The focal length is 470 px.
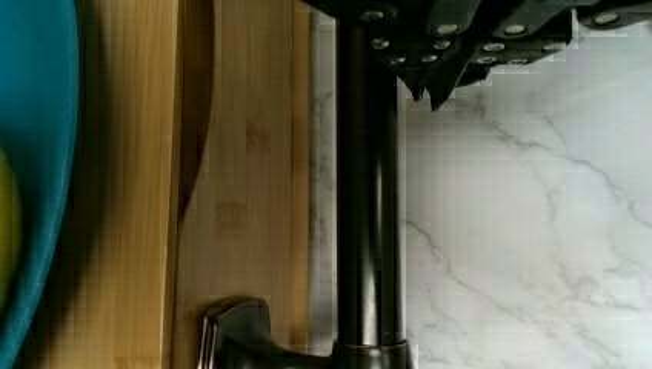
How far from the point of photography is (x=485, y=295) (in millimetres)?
240

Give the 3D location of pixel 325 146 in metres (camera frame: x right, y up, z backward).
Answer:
(-0.004, 0.018, -0.262)

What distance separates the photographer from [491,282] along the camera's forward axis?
24.0 cm

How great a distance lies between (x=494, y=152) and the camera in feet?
0.808

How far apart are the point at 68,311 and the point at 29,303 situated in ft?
0.086

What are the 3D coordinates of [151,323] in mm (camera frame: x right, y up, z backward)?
(-50, -40, -132)

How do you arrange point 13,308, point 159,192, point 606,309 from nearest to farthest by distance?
point 13,308, point 159,192, point 606,309

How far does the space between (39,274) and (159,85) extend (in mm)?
60

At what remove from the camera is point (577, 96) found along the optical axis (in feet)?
0.787

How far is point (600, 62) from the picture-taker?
239 mm

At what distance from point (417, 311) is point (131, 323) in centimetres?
15.4

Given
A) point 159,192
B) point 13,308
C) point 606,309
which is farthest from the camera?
point 606,309

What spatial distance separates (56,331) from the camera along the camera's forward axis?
137 mm

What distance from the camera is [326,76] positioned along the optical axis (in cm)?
26.7

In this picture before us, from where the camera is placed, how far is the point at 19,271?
4.68 inches

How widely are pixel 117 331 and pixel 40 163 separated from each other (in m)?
0.051

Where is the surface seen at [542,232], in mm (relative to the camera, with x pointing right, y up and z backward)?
(104, -27, -237)

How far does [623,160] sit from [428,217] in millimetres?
97

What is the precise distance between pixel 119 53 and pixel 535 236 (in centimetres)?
20.1

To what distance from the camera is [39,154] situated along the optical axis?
130 millimetres

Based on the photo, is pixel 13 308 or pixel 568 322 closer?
pixel 13 308

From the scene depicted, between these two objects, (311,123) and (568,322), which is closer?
(568,322)
